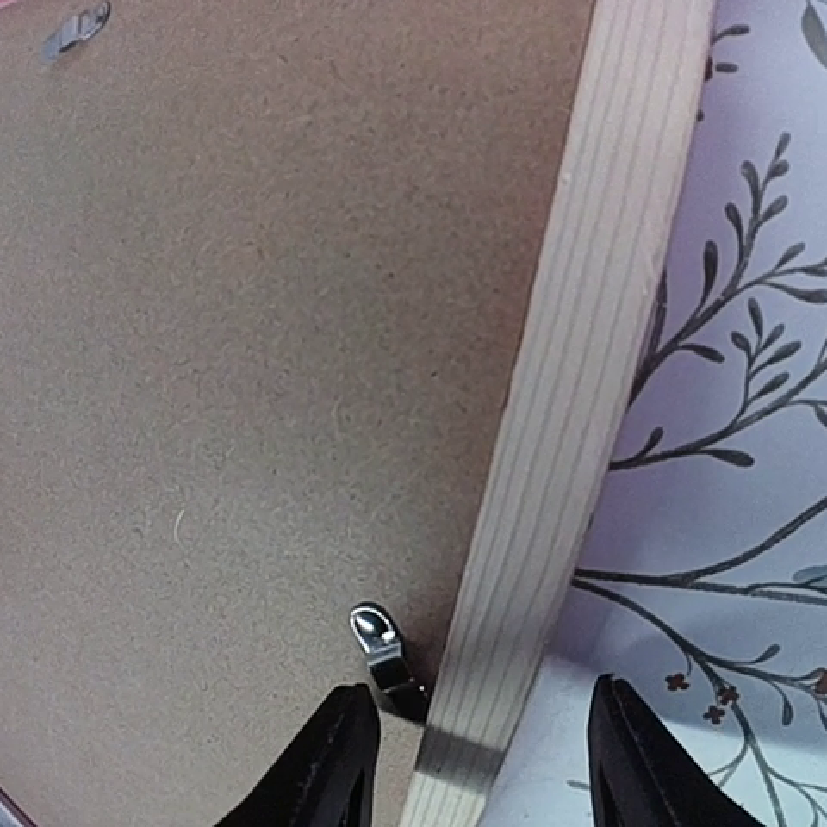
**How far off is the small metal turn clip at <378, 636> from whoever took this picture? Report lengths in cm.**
10.3 centimeters.

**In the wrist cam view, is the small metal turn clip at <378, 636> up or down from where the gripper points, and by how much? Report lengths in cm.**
Up: 0.5 centimeters.

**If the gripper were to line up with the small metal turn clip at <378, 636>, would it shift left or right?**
Left.

